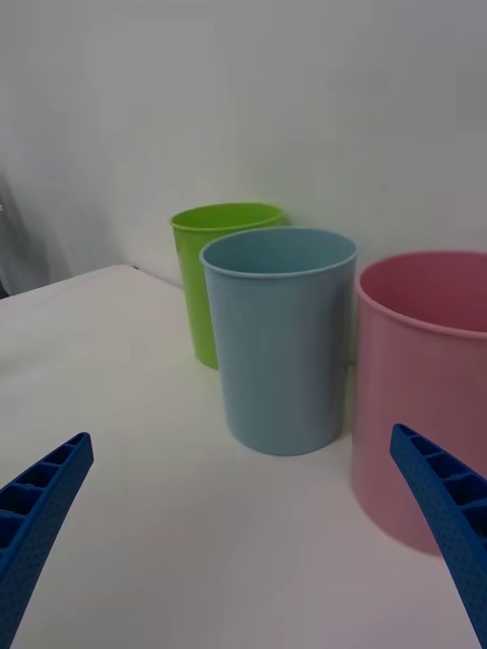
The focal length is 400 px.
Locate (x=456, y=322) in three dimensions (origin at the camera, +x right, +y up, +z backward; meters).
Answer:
(0.212, 0.004, -0.388)

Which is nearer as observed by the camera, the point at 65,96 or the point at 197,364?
the point at 197,364

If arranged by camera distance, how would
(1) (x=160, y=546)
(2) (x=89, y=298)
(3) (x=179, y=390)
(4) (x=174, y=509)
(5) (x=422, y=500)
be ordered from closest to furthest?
1. (5) (x=422, y=500)
2. (1) (x=160, y=546)
3. (4) (x=174, y=509)
4. (3) (x=179, y=390)
5. (2) (x=89, y=298)

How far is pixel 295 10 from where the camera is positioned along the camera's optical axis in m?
0.47

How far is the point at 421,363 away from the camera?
267 mm

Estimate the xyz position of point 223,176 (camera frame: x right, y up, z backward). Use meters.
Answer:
(-0.027, 0.258, -0.681)

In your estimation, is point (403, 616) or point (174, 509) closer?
point (403, 616)

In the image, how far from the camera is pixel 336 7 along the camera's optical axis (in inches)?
17.09

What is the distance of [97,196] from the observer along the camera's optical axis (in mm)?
1088

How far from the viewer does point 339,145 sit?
1.632 feet

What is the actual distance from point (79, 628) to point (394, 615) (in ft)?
0.81

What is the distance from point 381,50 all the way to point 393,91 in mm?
43

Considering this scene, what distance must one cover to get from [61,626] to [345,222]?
1.718 feet

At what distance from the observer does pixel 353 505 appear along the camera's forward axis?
394mm

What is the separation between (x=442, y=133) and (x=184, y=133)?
1.506 ft

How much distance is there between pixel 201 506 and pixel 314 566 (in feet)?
0.41

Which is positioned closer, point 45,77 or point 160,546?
point 160,546

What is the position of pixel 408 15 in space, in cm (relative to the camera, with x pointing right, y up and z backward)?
(16.6, 30.6, -38.7)

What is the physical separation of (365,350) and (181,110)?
1.921 ft

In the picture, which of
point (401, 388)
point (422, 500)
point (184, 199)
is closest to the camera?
point (422, 500)

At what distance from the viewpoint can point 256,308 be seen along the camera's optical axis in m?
0.37

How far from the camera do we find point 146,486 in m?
0.43

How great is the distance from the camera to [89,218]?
3.909 ft
